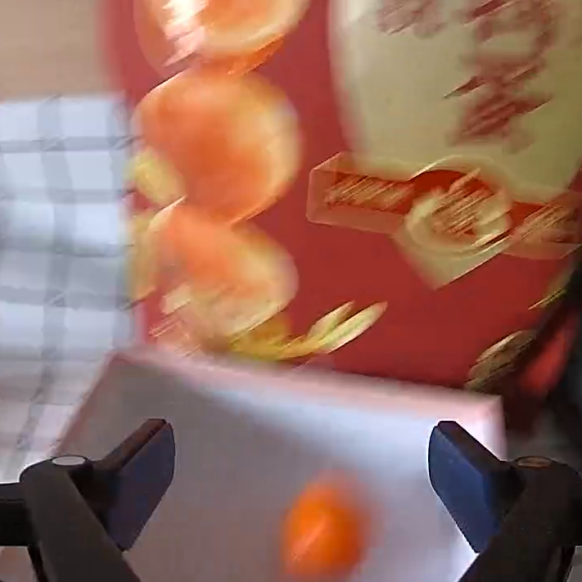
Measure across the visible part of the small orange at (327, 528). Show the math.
Actual size ≈ 4.0 cm
Endpoints: (281, 528), (370, 528)
Apparent size = 370 - 281 = 89 px
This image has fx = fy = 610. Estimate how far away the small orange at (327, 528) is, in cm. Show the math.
Depth = focal length · actual size / apparent size = 610 · 4.0 / 89 = 27.4 cm
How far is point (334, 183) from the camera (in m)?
0.255
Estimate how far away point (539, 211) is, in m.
0.242
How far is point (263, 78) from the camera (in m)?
0.242
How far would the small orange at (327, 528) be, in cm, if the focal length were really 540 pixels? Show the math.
Depth = focal length · actual size / apparent size = 540 · 4.0 / 89 = 24.3 cm
